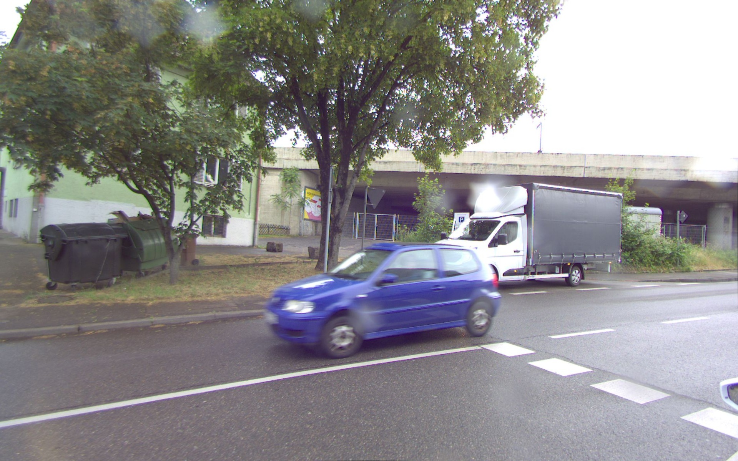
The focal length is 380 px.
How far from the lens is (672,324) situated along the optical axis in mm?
6784

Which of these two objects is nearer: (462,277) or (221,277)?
(462,277)

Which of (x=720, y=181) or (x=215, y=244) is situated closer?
(x=215, y=244)

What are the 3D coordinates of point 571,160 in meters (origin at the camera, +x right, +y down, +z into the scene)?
(15.40, -5.36, 29.17)

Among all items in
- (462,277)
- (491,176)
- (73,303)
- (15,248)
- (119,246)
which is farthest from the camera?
(491,176)

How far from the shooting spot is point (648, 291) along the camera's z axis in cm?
1096

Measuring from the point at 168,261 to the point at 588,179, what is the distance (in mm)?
31983

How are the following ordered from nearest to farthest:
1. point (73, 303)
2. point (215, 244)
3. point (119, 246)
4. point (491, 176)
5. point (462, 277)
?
point (462, 277) → point (73, 303) → point (119, 246) → point (215, 244) → point (491, 176)

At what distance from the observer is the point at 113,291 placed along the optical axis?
26.5ft

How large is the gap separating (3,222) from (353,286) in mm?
18662

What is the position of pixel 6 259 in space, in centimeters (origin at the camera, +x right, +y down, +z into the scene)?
(-973, 67, 1008)

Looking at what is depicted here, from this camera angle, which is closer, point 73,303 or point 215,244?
point 73,303

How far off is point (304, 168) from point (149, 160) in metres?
24.4

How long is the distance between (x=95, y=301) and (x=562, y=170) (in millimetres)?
30294

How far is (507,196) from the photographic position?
473 inches

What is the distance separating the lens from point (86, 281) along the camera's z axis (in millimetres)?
8982

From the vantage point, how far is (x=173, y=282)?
30.5 feet

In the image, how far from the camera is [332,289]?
5184 millimetres

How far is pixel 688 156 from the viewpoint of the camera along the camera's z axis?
2804 cm

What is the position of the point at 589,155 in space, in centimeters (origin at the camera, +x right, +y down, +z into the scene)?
(1669, -572, 2906)

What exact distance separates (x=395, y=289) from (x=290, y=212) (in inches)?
1124

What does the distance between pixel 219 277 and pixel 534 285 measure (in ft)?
30.9

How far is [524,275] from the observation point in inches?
471
